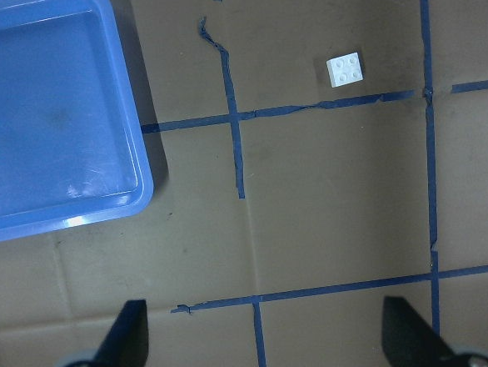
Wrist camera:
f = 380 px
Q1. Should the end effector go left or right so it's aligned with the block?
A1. Right

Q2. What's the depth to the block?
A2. 17.3 in

